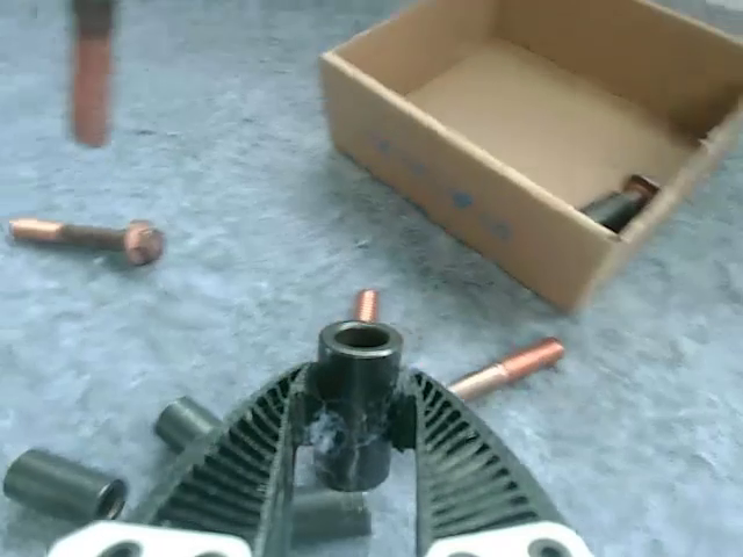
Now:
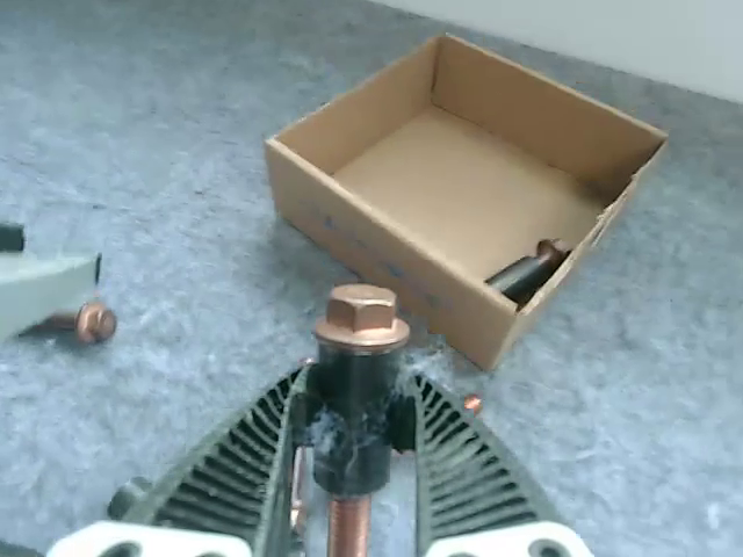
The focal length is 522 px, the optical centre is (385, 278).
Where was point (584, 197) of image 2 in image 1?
[674, 133]
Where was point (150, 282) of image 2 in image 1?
[198, 207]
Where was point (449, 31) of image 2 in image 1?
out of view
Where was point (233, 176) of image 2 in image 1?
[287, 106]
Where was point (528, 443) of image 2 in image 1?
[617, 396]
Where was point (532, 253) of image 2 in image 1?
[618, 190]
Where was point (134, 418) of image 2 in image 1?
[183, 340]
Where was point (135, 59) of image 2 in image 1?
out of view
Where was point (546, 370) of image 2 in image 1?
[634, 316]
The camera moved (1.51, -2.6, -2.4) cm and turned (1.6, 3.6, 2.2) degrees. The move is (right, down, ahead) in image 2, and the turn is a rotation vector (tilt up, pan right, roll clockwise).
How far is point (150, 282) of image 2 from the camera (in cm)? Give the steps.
In image 1: (198, 207)
Lens distortion: small
With the camera's turn undone = (198, 207) rotated by (-1.6, -3.6, -2.2) degrees = (158, 228)
Disparity in y = 228 - 282 = -54 px
Pixels from centre = 228 - 278 = -50 px
Depth = (focal length * move down - pixels from centre * move ahead) / disparity = (522 * (-2.6) - (-50) * (-2.4)) / (-54) = (-1357.2 - 120) / (-54) = -1477.2 / (-54) = 27.4 cm
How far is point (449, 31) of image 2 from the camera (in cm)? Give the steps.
In image 1: out of view, so can't triangulate
Estimated depth ≈ 44.2 cm
